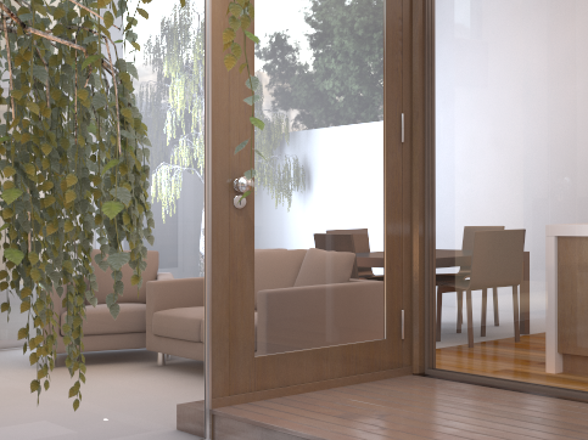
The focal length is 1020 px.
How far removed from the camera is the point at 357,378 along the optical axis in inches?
201

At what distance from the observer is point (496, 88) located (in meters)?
4.80

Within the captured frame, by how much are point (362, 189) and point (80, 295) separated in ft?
9.49

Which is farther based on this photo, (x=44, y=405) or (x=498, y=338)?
(x=498, y=338)

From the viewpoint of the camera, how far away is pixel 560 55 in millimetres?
4427

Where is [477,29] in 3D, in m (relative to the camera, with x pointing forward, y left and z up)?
(4.91, -0.86, 0.92)

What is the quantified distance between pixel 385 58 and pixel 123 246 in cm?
156

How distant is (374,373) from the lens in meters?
5.15

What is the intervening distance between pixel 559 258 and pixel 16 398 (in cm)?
220

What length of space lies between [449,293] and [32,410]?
74.7 inches

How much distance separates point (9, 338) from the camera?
432 cm

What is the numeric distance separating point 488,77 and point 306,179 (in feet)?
3.21

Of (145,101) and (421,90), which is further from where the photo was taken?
(421,90)

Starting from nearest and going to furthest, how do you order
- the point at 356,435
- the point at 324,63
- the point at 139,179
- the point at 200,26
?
the point at 139,179
the point at 356,435
the point at 200,26
the point at 324,63

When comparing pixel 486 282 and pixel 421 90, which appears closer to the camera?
pixel 486 282

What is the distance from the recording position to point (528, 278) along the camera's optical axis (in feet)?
15.1

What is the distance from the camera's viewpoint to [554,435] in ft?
12.1

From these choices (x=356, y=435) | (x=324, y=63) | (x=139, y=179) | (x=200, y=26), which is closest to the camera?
(x=139, y=179)

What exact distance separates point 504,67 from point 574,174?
691 mm

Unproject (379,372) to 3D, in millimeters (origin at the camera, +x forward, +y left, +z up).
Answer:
(5164, -441, -756)

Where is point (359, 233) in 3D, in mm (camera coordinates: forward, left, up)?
(5122, -330, -69)

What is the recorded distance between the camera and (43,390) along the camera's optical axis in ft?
14.4

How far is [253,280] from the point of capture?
4.83m
